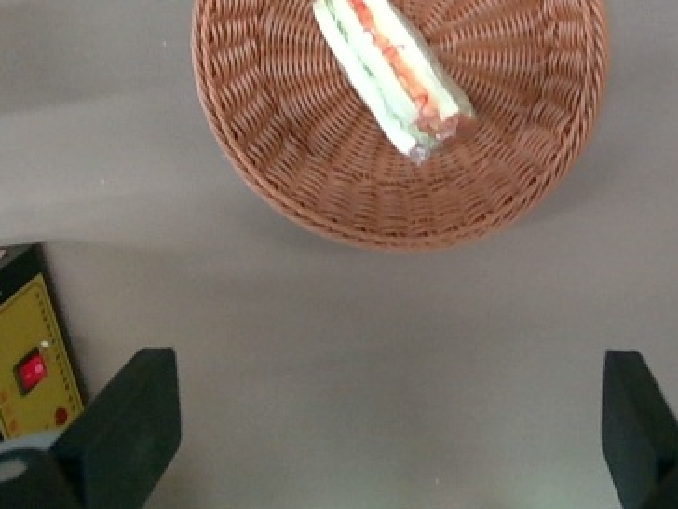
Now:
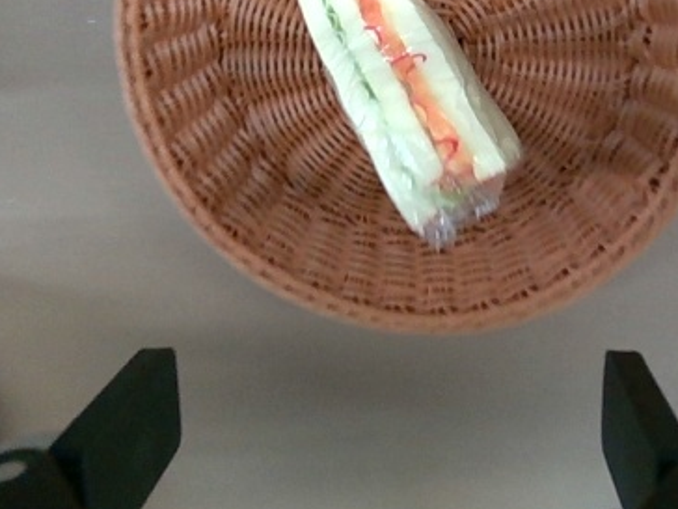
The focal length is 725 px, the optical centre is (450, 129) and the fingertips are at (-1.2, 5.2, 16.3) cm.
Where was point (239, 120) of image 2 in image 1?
[273, 107]
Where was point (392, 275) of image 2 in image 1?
[388, 212]
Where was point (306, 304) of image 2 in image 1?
[327, 235]
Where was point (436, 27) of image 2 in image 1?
[411, 29]
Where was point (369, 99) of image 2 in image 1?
[369, 76]
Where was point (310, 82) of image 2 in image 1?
[324, 77]
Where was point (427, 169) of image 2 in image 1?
[409, 113]
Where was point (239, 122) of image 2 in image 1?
[273, 109]
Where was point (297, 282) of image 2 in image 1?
[321, 219]
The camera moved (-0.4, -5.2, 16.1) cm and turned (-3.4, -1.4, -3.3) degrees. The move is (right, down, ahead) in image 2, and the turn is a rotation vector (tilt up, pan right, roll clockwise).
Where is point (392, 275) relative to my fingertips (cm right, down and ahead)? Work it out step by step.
In image 1: (388, 212)
Lens distortion: small
Corrected for the turn = (388, 212) rotated by (3.4, 1.4, 3.3) degrees = (403, 165)
Shift in y = 165 - 275 = -110 px
Pixels from centre = 165 - 129 = 36 px
Depth = (focal length * move down - pixels from centre * move ahead) / shift = (725 * (-5.2) - 36 * 16.1) / (-110) = (-3770 - 579.6) / (-110) = -4349.6 / (-110) = 39.5 cm
Right of the camera = (x - centre x) * depth / focal length = (392 - 450) * 39.5 / 725 = -3.2 cm
Down from the camera = (y - centre y) * depth / focal length = (275 - 129) * 39.5 / 725 = 8.0 cm
Offset = (right, down, depth) - fingertips = (-3.2, 8.0, 39.5) - (-1.2, 5.2, 16.3) = (-2.0, 2.8, 23.2) cm
Is that point where the fingertips would close? no
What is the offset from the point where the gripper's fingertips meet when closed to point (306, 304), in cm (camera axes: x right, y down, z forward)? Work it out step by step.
In image 1: (327, 235)
Lens distortion: small
Corrected for the turn = (327, 235) rotated by (3.4, 1.4, 3.3) degrees = (341, 184)
Shift in y = 184 - 304 = -120 px
Pixels from centre = 184 - 129 = 55 px
Depth = (focal length * move down - pixels from centre * move ahead) / shift = (725 * (-5.2) - 55 * 16.1) / (-120) = (-3770 - 885.5) / (-120) = -4655.5 / (-120) = 38.8 cm
Right of the camera = (x - centre x) * depth / focal length = (306 - 450) * 38.8 / 725 = -7.7 cm
Down from the camera = (y - centre y) * depth / focal length = (304 - 129) * 38.8 / 725 = 9.4 cm
Offset = (right, down, depth) - fingertips = (-7.7, 9.4, 38.8) - (-1.2, 5.2, 16.3) = (-6.5, 4.2, 22.5) cm
Is that point where the fingertips would close? no
